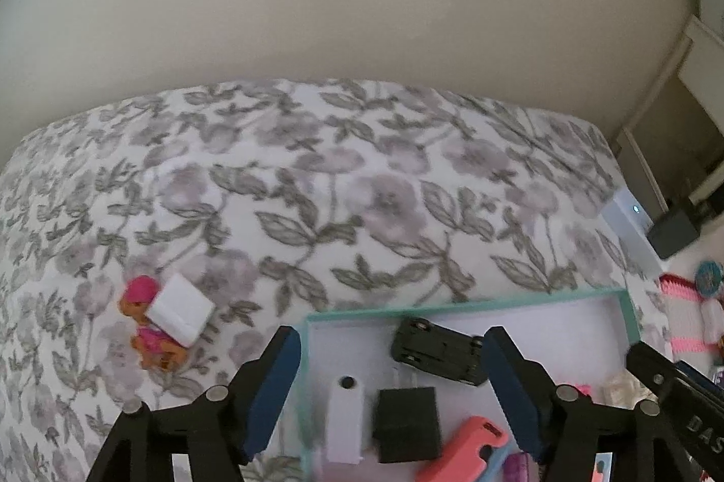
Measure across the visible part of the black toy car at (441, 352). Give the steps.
Actual size ≈ 3.4 cm
Edges: (434, 375), (449, 328)
Apparent size = sqrt((449 - 434)^2 + (375 - 328)^2) = 49 px
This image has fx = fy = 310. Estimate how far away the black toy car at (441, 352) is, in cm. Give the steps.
Distance = focal length * actual size / apparent size = 310 * 3.4 / 49 = 21.5 cm
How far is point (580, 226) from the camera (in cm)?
29.8
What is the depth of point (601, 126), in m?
0.440
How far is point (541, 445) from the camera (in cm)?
6.0
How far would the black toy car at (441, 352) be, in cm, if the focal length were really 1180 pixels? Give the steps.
Distance = focal length * actual size / apparent size = 1180 * 3.4 / 49 = 81.9 cm
